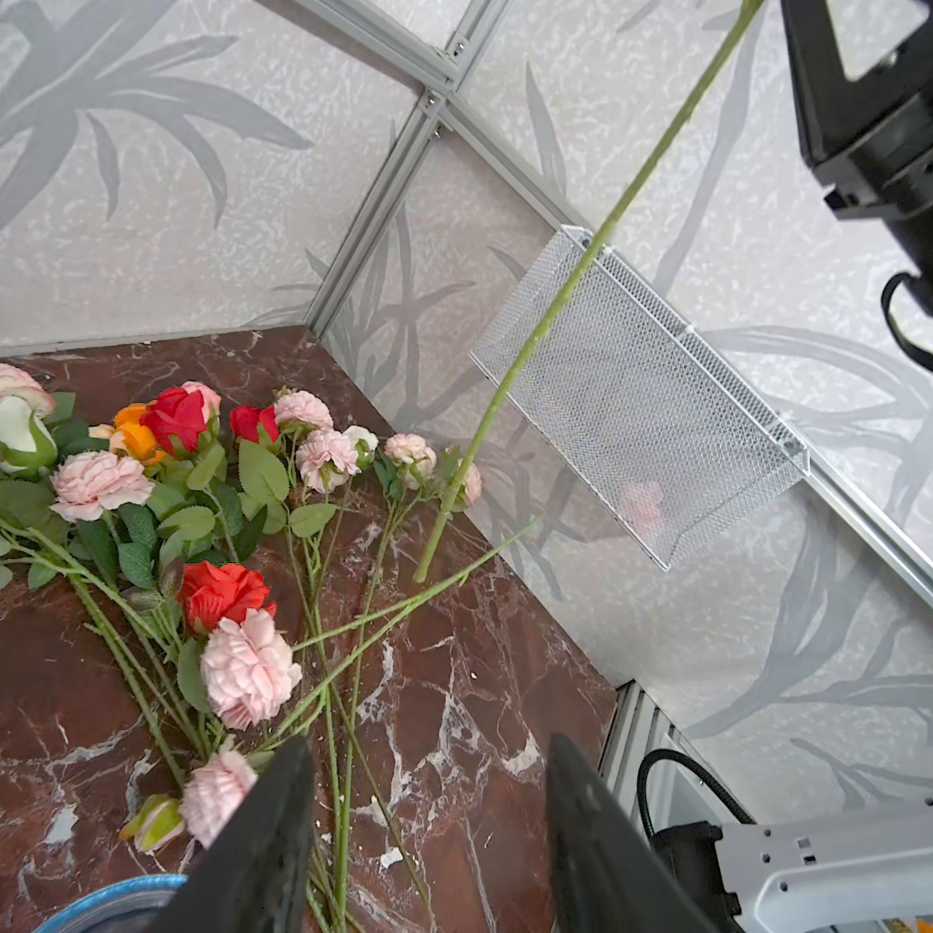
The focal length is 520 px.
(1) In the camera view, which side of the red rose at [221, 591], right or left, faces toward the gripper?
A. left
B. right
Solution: B
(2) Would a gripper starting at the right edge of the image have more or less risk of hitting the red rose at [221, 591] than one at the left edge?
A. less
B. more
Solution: A
